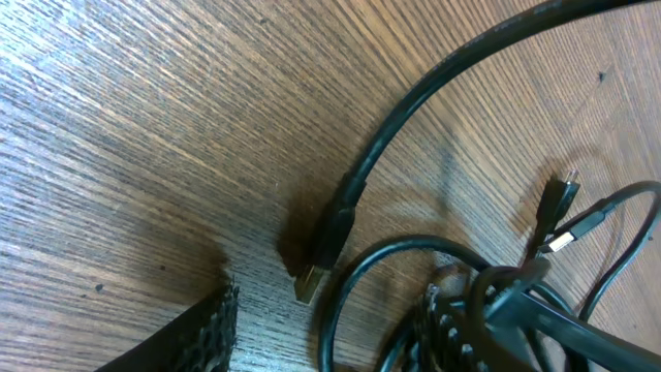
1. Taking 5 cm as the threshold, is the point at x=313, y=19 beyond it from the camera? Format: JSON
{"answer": true}
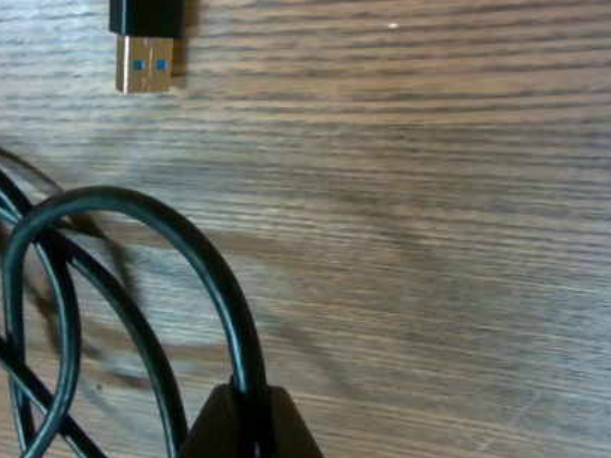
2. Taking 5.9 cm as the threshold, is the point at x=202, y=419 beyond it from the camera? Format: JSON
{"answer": true}
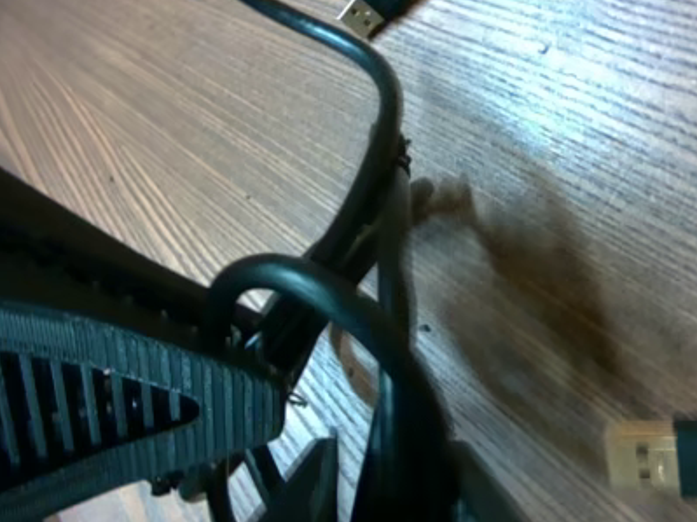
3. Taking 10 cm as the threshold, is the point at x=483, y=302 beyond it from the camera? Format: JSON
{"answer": true}
